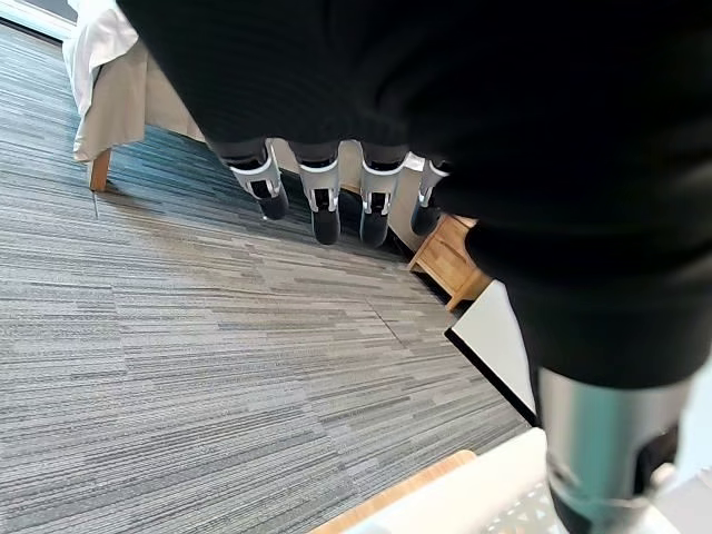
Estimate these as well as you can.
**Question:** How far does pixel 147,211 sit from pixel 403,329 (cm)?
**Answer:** Approx. 86.2 cm

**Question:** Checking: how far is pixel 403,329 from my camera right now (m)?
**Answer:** Approx. 1.207 m

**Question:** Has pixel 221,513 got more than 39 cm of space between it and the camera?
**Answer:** Yes

